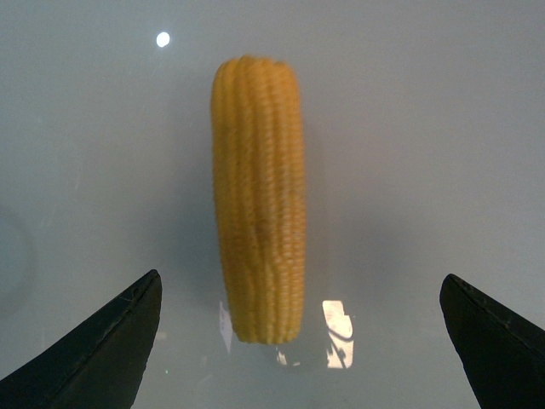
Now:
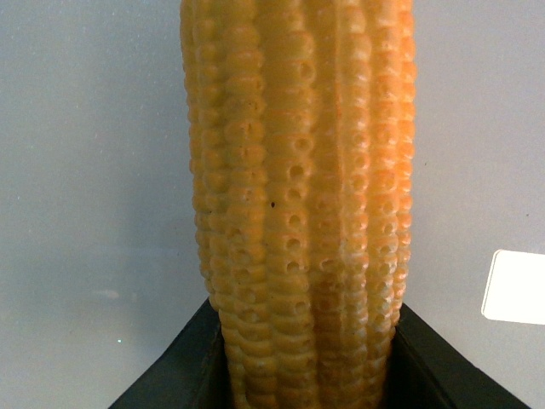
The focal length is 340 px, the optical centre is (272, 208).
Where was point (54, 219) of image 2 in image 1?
[148, 205]
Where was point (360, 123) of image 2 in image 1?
[267, 134]
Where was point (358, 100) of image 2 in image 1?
[266, 126]
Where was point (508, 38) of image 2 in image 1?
[362, 98]
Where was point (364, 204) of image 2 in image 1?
[272, 162]
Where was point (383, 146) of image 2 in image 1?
[278, 141]
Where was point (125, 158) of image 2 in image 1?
[182, 172]
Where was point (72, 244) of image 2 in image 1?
[157, 217]
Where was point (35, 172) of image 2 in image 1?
[141, 183]
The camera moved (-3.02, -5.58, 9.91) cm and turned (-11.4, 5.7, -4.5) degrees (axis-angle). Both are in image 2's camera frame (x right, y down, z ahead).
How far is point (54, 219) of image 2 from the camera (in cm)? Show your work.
Match in image 1: (148, 205)
Lens distortion: small
Without the rotation = (148, 205) rotated by (11.4, -5.7, 4.5) degrees = (108, 123)
Shift in y = 123 - 219 = -96 px
Pixels from centre = 123 - 208 = -85 px
Depth = (focal length * move down - pixels from centre * move ahead) / shift = (340 * (-5.58) - (-85) * 9.91) / (-96) = (-1897.2 - (-842.35)) / (-96) = -1054.85 / (-96) = 11.0 cm
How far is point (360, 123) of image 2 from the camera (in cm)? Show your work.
Match in image 1: (267, 134)
Lens distortion: small
Without the rotation = (267, 134) rotated by (11.4, -5.7, 4.5) degrees = (241, 57)
Shift in x = 241 - 360 = -119 px
Pixels from centre = 241 - 272 = -31 px
Depth = (focal length * move right - pixels from centre * move ahead) / shift = (340 * (-3.02) - (-31) * 9.91) / (-119) = (-1026.8 - (-307.21)) / (-119) = -719.59 / (-119) = 6.0 cm
